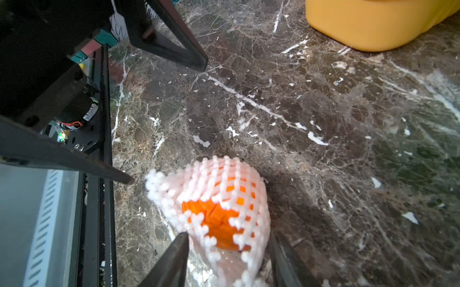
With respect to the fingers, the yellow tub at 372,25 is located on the right.
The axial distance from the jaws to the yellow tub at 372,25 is 13.6 centimetres.
